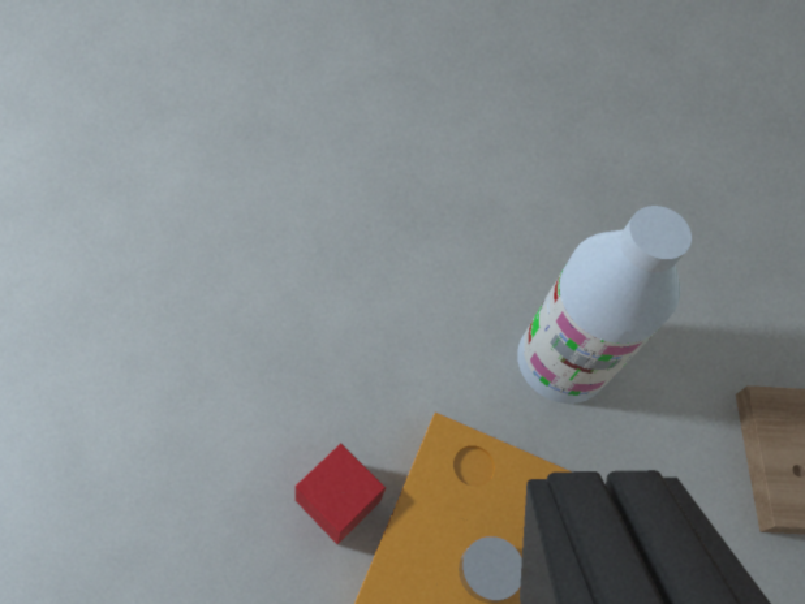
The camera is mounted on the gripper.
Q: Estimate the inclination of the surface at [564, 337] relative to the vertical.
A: 0 deg
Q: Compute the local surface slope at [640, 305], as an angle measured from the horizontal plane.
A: 62 deg
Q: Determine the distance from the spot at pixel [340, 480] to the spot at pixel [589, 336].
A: 0.158 m
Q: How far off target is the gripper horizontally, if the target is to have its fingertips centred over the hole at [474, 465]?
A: 0.121 m
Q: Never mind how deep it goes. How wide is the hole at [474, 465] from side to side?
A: 0.025 m
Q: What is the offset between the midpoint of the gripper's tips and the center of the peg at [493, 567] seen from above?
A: 0.077 m
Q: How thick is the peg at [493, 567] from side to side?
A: 0.033 m
